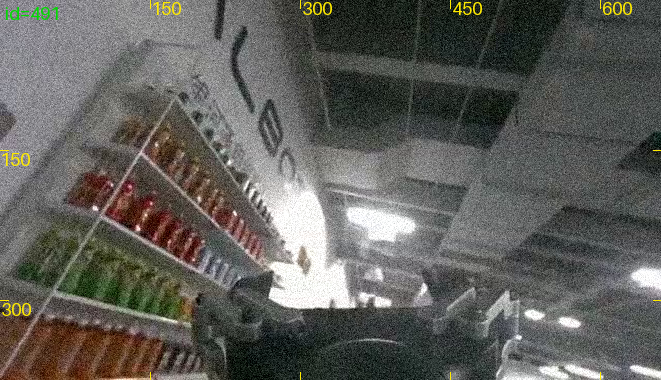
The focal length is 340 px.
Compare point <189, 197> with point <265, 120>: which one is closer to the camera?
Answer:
Point <189, 197>.
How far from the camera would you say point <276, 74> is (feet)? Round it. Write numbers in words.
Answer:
Eleven feet.
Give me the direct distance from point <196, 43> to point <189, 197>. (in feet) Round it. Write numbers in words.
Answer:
Three feet.
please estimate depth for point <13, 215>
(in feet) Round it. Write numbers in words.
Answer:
Four feet.
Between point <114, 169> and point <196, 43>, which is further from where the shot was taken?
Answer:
Point <196, 43>.
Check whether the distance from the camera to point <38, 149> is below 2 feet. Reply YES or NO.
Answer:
NO.
